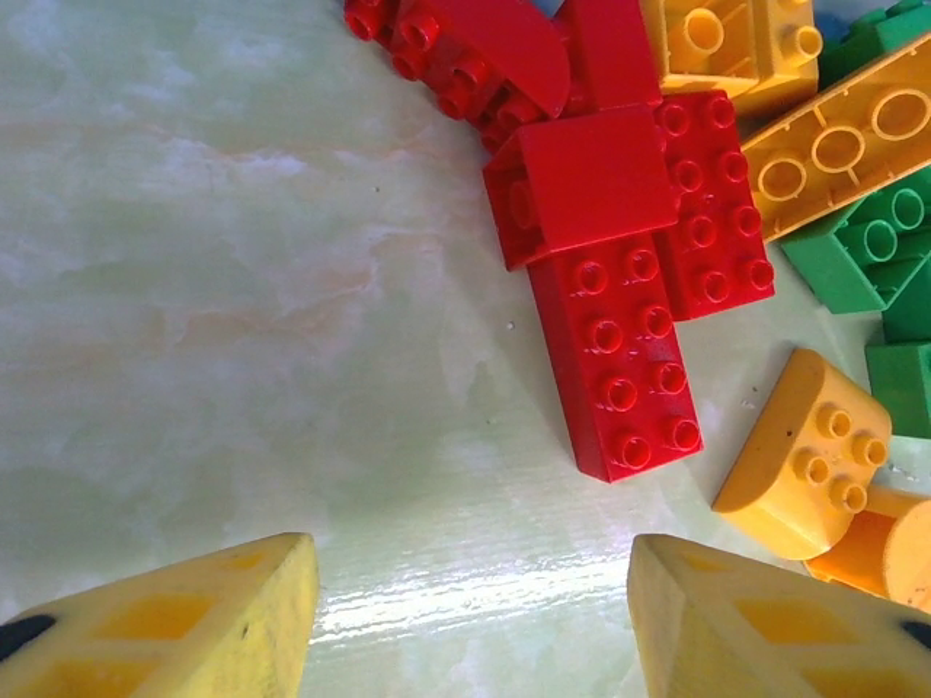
Suppose the planner flips the frame vertically. Which side, left or right, holds the small red studded plastic brick @ (621, 384)? Right.
Turning the camera which way, right or left, would fail to move the small red studded plastic brick @ (621, 384) toward the centre of the frame? Left.
